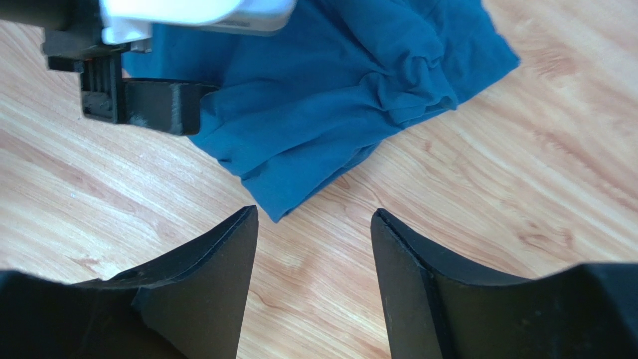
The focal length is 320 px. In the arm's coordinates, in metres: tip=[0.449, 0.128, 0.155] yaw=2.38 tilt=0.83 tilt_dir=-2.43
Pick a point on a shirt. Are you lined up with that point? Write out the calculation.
Shirt: pixel (337, 89)
Spot straight below the gripper: (303, 194)
Error right in the image ≈ 0.026 m
Error up in the image ≈ 0.077 m
Image right, in the arm's axes = (cos(yaw), sin(yaw)) = (cos(2.38), sin(2.38)) = (-0.724, 0.690)
Image up, in the arm's axes = (-sin(yaw), cos(yaw)) = (-0.690, -0.724)
Move = error right · image right + error up · image up = 0.026 · (-0.724, 0.690) + 0.077 · (-0.690, -0.724) = (-0.072, -0.038) m
Goal = tip + move = (0.449, 0.128) + (-0.072, -0.038) = (0.377, 0.090) m
Length of the move = √((-0.072)² + (-0.038)²) = 0.081 m
Lined up (within 0.02 m)? 0.081 ≥ 0.02, so no
